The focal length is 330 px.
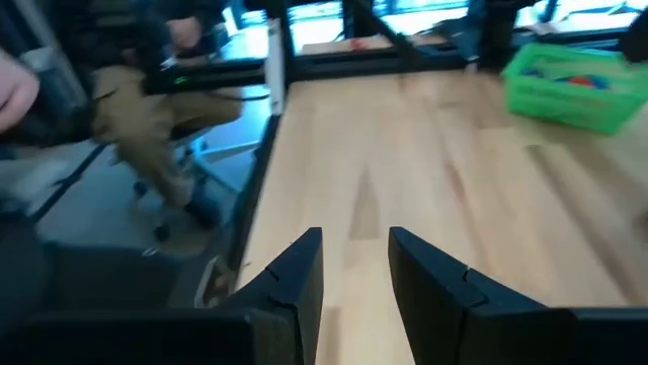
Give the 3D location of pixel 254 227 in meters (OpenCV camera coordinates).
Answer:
(-0.080, 0.048, 0.345)

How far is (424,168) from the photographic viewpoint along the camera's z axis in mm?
387

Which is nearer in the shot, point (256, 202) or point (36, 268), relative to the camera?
point (256, 202)

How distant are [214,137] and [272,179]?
4.905ft

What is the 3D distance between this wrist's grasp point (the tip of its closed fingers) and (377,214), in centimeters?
23.7

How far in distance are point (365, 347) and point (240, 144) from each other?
5.061 feet

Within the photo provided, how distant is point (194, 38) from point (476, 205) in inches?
42.07

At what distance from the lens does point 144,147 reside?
1044 mm

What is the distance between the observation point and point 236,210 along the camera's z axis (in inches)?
14.41

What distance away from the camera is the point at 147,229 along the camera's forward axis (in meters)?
1.404

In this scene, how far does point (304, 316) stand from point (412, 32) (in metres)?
0.744

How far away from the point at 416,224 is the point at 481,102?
0.257 metres

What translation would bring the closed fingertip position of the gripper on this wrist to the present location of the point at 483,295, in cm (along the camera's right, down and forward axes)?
(1.9, 0.3, -4.7)

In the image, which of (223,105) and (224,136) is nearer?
(223,105)

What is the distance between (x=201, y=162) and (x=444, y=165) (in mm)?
1306

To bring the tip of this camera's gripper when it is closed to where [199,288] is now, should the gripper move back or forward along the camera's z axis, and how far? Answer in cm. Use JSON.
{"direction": "forward", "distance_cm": 12.7}

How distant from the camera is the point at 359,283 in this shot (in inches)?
11.25

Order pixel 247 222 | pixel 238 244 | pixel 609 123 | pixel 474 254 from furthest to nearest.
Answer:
pixel 609 123, pixel 247 222, pixel 238 244, pixel 474 254

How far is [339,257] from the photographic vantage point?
30.8cm

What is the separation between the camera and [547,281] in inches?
10.57

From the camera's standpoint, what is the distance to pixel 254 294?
62mm

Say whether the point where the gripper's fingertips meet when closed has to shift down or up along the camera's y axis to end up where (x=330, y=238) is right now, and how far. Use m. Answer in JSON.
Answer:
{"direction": "down", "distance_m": 0.038}

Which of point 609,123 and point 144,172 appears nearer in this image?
point 609,123

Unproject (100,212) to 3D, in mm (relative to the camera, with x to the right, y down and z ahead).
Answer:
(-1075, 143, 1520)

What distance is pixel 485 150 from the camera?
15.70 inches

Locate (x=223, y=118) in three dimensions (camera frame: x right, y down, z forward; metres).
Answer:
(-0.373, -0.221, 1.140)

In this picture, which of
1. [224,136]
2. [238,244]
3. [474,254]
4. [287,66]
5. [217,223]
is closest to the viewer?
[474,254]
